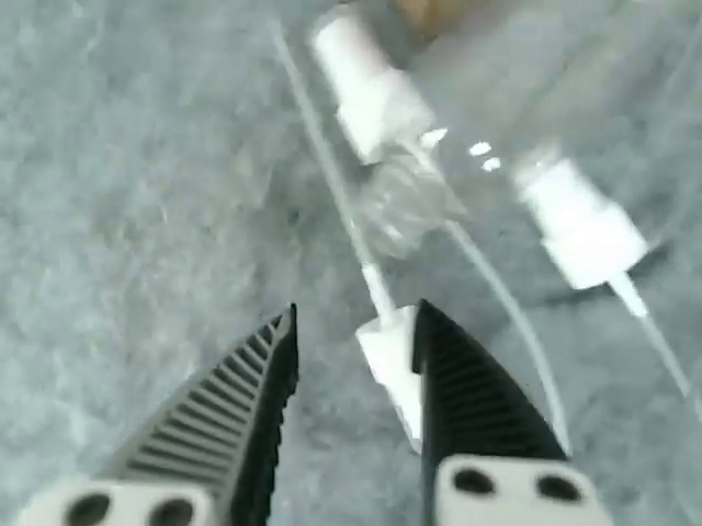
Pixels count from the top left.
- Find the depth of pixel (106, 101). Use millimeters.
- ~159 millimeters.
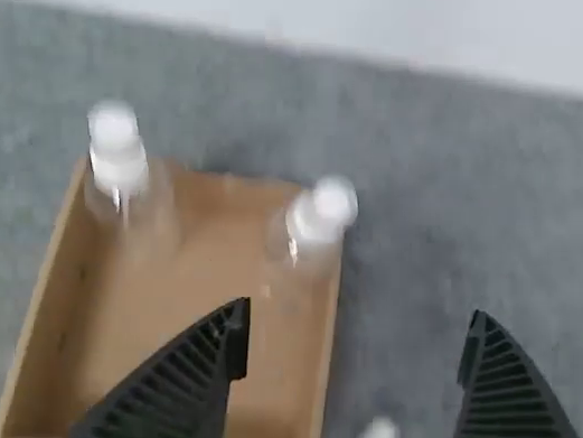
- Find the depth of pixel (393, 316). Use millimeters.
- ~384 millimeters.
